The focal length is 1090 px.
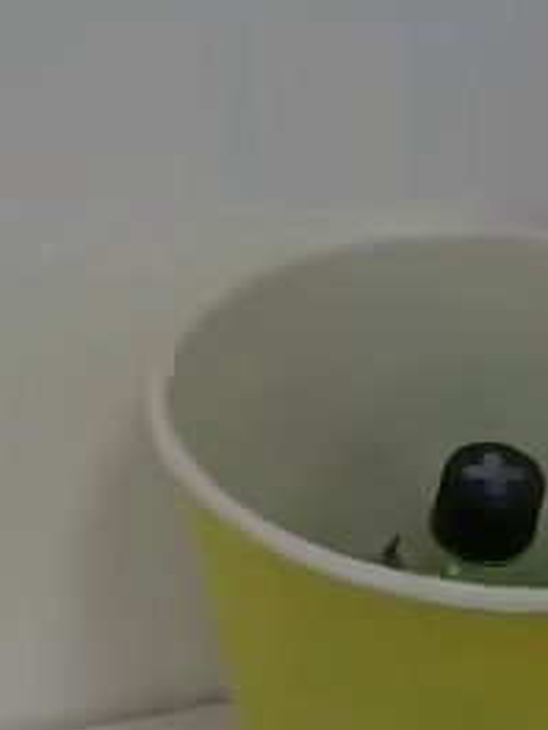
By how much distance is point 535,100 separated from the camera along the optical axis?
403 millimetres

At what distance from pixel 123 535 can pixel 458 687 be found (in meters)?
0.22

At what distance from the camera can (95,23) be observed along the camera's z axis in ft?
1.20

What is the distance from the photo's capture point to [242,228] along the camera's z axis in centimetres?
40.1

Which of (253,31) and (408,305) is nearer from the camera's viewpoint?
(253,31)

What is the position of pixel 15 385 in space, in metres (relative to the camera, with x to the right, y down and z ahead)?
(-0.096, 0.009, 0.410)

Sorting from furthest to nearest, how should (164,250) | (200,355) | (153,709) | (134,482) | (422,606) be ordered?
(153,709)
(134,482)
(164,250)
(200,355)
(422,606)

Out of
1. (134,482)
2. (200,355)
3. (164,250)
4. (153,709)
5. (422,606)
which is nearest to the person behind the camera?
(422,606)

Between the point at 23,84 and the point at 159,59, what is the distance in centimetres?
4.4

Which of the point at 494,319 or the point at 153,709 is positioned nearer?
the point at 494,319

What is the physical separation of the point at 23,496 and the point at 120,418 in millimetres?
52

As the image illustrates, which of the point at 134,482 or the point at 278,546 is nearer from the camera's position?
the point at 278,546

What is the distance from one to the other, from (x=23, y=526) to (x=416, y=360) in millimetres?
172

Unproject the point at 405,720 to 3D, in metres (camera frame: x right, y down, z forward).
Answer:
(0.036, 0.096, 0.284)

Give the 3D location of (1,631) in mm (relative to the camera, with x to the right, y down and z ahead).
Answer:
(-120, 117, 467)

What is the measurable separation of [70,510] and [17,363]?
0.229 ft

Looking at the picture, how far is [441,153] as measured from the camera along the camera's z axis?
0.41m

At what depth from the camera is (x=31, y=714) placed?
49.6 cm

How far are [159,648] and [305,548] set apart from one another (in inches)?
9.98

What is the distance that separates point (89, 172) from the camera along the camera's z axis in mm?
382

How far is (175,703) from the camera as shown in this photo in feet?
1.68

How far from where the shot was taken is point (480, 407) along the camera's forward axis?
42.3 cm

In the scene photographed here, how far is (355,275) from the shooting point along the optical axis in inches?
15.89
